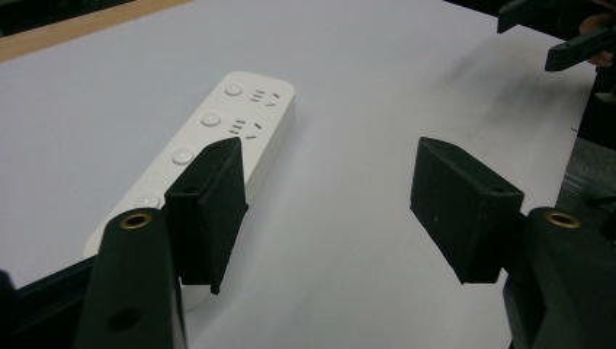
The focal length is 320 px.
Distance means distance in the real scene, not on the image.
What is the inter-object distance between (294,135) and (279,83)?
1.91 inches

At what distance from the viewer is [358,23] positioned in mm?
446

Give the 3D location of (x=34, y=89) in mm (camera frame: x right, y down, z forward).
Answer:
(-261, -81, 299)

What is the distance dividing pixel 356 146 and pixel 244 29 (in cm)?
24.7

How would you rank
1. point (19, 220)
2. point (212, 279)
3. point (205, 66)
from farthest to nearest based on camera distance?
point (205, 66) → point (19, 220) → point (212, 279)

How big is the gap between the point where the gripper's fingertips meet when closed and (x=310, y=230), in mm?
114

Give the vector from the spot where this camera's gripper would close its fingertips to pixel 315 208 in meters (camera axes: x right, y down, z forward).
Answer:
(-0.004, 0.019, 0.121)

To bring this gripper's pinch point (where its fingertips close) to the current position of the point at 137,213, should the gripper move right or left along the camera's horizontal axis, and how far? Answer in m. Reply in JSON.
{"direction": "left", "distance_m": 0.051}

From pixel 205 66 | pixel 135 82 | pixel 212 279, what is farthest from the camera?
pixel 205 66

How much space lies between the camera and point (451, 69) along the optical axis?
1.250ft

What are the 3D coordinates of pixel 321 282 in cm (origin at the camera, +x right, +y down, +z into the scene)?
(1.0, 6.8, 19.6)

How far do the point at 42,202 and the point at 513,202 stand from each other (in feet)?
0.908

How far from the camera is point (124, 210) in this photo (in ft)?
0.610

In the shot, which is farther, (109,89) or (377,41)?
(377,41)

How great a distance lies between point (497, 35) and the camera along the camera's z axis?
0.451 metres

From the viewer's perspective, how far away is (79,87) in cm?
30.7

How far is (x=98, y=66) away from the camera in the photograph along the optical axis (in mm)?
333

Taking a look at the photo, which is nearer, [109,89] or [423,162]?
[423,162]

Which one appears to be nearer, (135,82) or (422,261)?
(422,261)

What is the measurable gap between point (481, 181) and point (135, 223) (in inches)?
3.38

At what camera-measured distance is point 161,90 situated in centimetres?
31.4

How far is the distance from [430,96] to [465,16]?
0.248 m

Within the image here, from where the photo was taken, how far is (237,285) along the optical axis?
191 mm

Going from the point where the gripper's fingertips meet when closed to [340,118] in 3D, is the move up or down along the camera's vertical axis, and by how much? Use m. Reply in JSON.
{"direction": "up", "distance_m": 0.060}

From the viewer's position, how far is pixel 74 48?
351 mm

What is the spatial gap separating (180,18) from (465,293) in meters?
0.457

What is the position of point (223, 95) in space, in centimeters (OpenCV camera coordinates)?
(-7.0, -6.6, 26.5)
